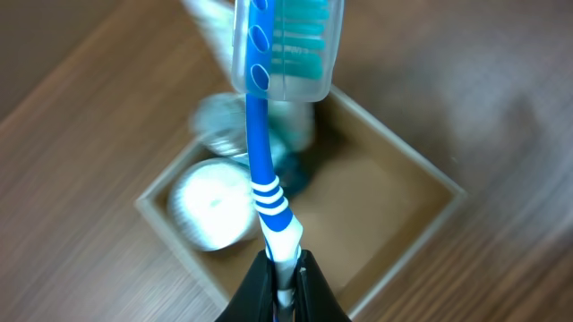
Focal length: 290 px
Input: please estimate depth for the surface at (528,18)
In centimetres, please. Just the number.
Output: 33.0
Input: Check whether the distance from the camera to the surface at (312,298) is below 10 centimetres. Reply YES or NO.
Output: YES.
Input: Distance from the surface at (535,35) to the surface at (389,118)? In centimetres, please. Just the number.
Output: 18.8
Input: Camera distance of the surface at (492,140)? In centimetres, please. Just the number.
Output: 30.8
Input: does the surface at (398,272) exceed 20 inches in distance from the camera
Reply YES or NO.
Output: NO.
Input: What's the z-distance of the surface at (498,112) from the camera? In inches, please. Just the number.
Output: 12.3
